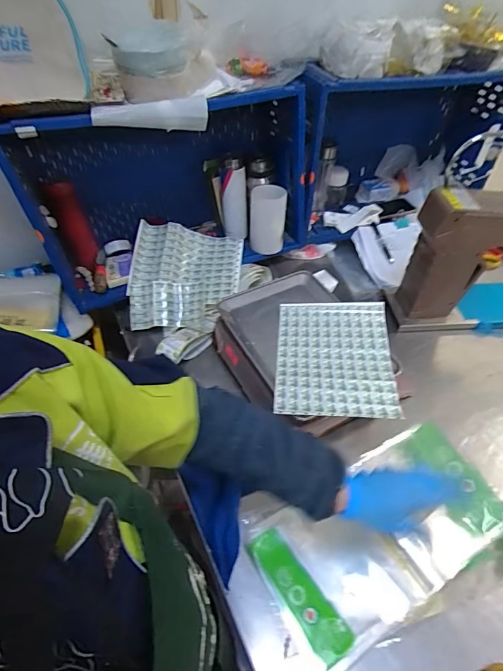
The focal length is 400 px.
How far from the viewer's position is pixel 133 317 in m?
0.891

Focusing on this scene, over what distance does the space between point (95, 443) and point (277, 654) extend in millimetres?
449

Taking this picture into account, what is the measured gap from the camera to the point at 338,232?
3.680 ft

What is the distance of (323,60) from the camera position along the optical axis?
0.906 meters

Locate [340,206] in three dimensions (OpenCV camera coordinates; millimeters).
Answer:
(274, -395, 1222)

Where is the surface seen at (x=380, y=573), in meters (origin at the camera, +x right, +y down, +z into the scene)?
(0.194, 0.357, 0.597)

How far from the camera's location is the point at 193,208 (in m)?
1.064

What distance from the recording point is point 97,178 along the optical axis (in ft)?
3.092

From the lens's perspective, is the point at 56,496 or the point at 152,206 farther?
the point at 152,206

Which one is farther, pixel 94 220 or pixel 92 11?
pixel 94 220

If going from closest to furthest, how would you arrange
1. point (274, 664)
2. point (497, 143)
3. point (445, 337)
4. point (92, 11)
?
point (274, 664) < point (92, 11) < point (445, 337) < point (497, 143)

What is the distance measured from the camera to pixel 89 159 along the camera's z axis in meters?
0.908

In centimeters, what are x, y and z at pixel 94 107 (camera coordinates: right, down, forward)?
(-26.8, -38.9, 68.0)

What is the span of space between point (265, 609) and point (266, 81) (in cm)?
95.6

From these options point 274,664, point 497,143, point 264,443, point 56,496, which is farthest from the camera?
point 497,143

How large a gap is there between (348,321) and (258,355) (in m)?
0.197

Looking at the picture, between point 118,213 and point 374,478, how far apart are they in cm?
86.4

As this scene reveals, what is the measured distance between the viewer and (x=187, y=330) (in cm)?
87.2

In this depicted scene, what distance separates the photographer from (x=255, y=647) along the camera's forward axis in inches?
21.33

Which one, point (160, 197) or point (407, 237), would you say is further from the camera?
point (407, 237)

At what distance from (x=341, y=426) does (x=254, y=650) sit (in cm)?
36.9

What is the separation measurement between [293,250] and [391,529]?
30.20 inches

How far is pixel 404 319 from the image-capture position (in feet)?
3.088
